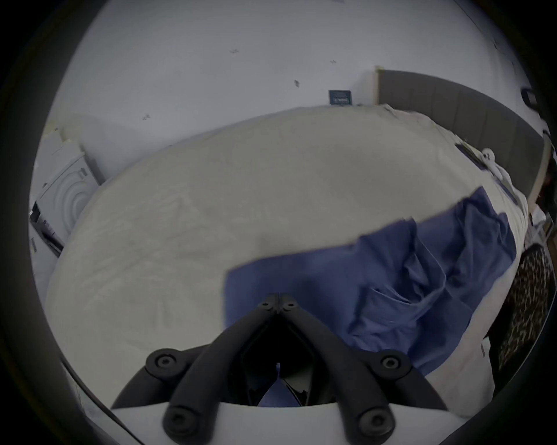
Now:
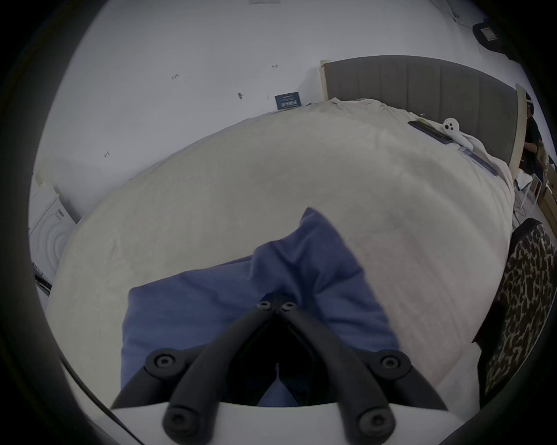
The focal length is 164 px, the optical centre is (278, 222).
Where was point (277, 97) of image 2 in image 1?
[330, 92]
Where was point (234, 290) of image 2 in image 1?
[398, 252]
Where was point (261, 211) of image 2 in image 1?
[378, 196]
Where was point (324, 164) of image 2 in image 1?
[408, 168]
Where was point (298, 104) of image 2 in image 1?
[350, 103]
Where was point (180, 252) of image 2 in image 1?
[308, 219]
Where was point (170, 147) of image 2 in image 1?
[217, 121]
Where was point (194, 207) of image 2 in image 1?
[303, 179]
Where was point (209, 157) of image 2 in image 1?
[286, 135]
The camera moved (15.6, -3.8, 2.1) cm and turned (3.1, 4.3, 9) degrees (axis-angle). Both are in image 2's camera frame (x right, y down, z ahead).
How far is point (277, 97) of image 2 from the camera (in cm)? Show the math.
In image 1: (330, 92)
Lens distortion: too large to triangulate
Estimated depth ≈ 88.9 cm
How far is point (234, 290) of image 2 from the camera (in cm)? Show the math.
In image 1: (398, 252)
Lens distortion: too large to triangulate
Estimated depth ≈ 12.9 cm
